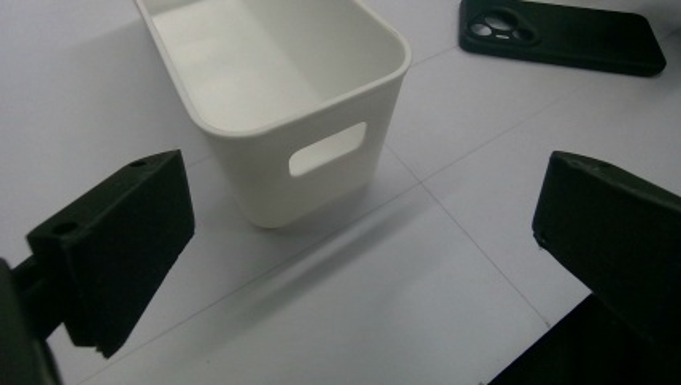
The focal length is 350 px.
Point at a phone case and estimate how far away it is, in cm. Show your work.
Position in the image: (562, 36)
Endpoints: (459, 24), (658, 47)
Size in the image = √((658 - 459)² + (47 - 24)²) = 200 px
Actual size ≈ 16.9 cm
Distance = focal length · actual size / size in the image = 350 · 16.9 / 200 = 29.6 cm
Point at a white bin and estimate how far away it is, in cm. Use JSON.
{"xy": [322, 129], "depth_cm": 14.4}
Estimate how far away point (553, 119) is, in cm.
26.1
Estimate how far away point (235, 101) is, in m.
0.261
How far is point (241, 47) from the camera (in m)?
0.293
